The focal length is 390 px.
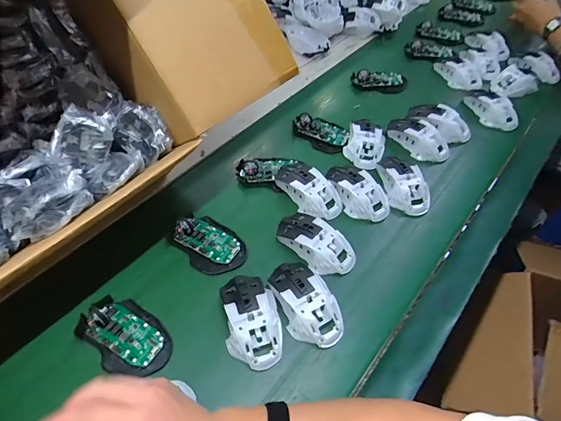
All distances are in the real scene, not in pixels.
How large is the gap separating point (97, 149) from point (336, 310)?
1.156 feet

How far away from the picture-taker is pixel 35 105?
1.535 feet

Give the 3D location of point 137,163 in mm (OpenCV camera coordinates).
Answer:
(-175, -58, 479)

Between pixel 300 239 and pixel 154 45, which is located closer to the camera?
pixel 154 45

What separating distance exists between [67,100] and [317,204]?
345mm

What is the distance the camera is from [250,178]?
61.8cm

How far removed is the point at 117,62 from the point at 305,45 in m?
0.48

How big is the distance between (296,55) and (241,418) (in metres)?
0.76

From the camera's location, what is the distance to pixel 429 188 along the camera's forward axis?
0.60 m

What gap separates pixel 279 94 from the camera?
0.80 metres

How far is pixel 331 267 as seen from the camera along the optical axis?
51.6cm

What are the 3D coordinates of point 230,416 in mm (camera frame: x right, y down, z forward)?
(-46, 192, 366)

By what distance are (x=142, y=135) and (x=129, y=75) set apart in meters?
0.08

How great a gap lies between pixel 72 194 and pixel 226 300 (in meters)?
0.21

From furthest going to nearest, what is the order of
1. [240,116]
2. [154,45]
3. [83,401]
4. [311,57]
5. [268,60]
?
[311,57] > [240,116] > [268,60] > [154,45] > [83,401]

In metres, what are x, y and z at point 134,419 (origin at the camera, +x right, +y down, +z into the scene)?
(-0.116, 0.166, 0.311)

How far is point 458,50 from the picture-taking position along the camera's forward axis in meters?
0.90

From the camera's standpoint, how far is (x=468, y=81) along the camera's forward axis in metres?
0.79

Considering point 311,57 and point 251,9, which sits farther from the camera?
point 311,57

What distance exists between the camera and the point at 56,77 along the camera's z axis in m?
0.49

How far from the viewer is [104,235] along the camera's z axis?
0.74m

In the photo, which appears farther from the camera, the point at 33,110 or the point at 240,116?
the point at 240,116

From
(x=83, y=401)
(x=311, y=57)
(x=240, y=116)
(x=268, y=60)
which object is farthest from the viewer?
(x=311, y=57)
